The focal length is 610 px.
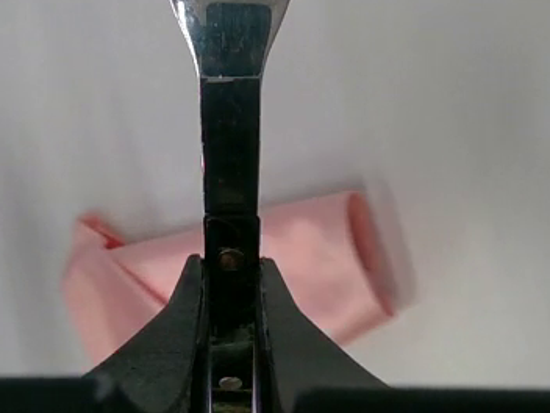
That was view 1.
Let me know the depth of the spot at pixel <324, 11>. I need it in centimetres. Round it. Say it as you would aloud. Thirty-three centimetres
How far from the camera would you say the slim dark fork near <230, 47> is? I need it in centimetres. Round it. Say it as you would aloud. Eleven centimetres
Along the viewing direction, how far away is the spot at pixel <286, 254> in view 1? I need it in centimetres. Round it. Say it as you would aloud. Thirty-four centimetres
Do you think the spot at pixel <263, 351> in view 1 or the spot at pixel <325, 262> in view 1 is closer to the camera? The spot at pixel <263, 351> in view 1
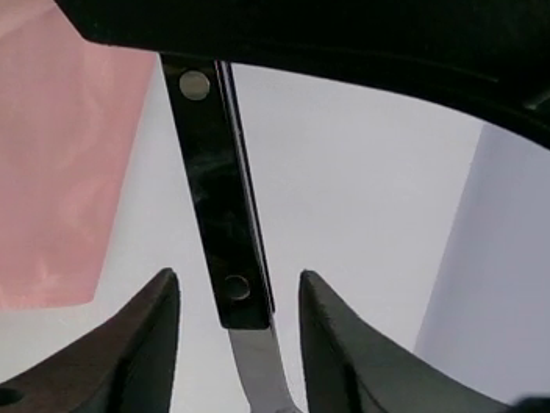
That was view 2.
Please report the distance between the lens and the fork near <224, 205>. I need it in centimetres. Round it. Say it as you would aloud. Thirteen centimetres
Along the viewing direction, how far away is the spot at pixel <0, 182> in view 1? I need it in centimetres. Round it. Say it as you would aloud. Fifty-three centimetres
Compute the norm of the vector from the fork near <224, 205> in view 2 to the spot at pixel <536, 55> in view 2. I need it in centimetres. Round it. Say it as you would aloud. Seven centimetres
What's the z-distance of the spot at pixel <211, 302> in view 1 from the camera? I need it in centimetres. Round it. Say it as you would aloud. Twelve centimetres
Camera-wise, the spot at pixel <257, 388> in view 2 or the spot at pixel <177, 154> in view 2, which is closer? The spot at pixel <257, 388> in view 2
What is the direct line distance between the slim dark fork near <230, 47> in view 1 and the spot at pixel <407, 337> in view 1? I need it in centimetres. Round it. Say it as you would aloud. Twenty-five centimetres
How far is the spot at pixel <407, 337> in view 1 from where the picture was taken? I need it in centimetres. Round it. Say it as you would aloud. Thirty-three centimetres
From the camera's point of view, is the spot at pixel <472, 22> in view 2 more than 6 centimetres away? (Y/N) Y
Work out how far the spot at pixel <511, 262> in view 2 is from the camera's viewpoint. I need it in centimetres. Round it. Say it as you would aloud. Sixty-three centimetres
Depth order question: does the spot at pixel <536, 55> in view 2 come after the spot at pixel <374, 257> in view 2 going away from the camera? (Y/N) N
